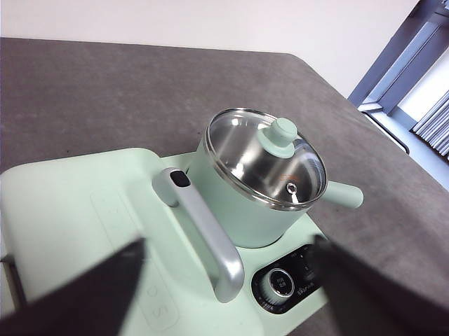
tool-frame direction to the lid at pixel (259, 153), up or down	Down.
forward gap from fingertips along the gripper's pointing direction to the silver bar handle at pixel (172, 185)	18.5 centimeters.
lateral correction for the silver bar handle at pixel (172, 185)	Left.
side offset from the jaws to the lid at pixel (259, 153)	3.3 centimeters to the right.
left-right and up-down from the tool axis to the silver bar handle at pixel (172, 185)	5.8 centimeters to the left, 5.5 centimeters down.
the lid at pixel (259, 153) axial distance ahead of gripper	23.5 centimeters.
